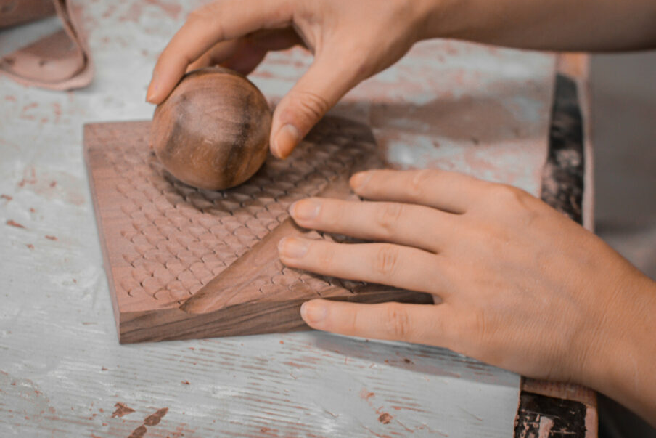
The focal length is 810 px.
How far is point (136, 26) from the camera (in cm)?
56.1
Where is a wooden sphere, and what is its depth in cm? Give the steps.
Location: (212, 129)
Opposite edges: (178, 179), (247, 80)
Apparent size = √((247 - 178)² + (179 - 80)²) = 121 px
Physical size ≈ 5.9 cm
Depth = focal length · physical size / apparent size = 810 · 5.9 / 121 = 39.5 cm
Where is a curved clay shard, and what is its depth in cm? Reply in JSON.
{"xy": [43, 53], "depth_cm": 51.9}
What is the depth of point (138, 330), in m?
0.366
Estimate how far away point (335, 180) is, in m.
0.438
